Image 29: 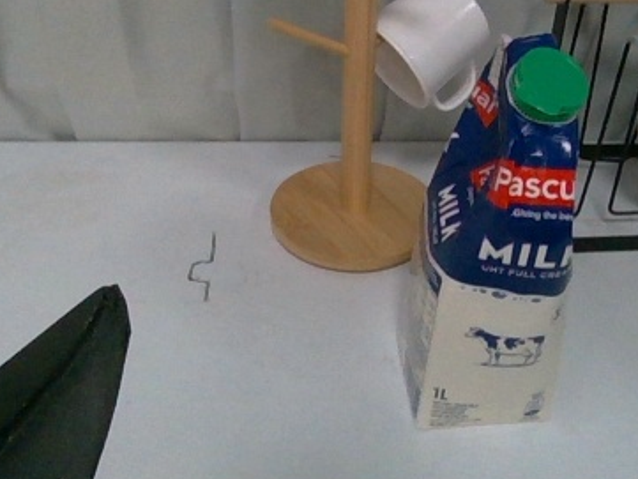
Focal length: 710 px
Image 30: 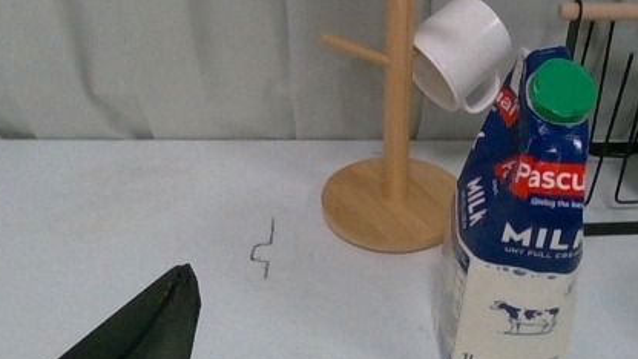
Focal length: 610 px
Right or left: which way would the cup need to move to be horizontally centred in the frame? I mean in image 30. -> left
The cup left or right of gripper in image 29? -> right
